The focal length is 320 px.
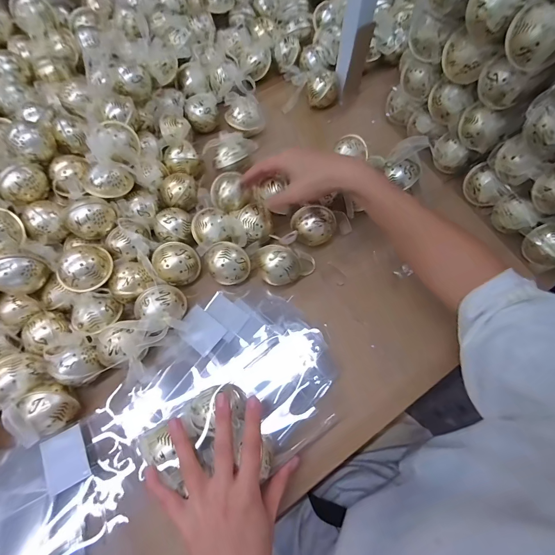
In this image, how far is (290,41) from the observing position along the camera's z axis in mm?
545

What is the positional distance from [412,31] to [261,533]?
0.584 metres

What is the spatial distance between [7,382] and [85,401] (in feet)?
0.272

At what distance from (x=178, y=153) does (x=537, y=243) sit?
1.636ft

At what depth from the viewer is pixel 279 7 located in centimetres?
59.0

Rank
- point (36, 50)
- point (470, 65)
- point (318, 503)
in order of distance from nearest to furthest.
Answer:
point (470, 65)
point (318, 503)
point (36, 50)

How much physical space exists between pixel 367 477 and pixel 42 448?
1.365 feet

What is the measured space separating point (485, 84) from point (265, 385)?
440 mm

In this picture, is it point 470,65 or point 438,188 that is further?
point 438,188

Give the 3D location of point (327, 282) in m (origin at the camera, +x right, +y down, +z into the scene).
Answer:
(0.069, 0.007, 0.440)

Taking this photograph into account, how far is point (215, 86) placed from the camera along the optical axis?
0.533m

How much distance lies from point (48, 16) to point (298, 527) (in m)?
0.866

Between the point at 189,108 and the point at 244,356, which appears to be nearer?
the point at 244,356

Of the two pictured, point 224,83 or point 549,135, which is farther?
point 224,83

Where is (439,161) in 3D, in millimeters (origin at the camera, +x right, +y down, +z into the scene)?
(242, -173, 475)

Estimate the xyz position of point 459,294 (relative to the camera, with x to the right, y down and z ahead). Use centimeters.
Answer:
(19.0, 1.8, 33.1)

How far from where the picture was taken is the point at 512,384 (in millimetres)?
264

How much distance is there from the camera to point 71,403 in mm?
365

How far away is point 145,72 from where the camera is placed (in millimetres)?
472

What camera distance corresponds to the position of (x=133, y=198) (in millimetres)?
441

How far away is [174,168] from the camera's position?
1.547 ft

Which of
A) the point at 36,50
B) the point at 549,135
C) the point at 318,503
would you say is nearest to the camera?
the point at 549,135

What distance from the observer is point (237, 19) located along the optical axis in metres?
0.581
